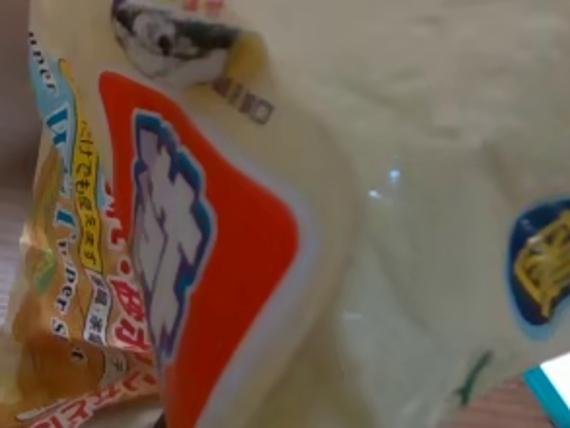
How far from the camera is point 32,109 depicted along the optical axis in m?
0.19

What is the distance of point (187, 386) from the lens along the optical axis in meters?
0.07

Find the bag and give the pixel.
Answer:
[393,106]

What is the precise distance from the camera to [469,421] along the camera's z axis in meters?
0.27

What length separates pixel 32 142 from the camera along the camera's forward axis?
197mm
